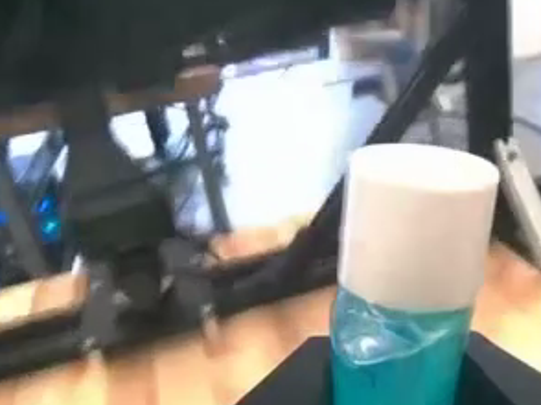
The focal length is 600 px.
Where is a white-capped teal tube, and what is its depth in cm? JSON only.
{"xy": [420, 190], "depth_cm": 8.3}
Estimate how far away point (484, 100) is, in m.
0.560
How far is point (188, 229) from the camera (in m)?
0.566
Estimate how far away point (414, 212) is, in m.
0.084
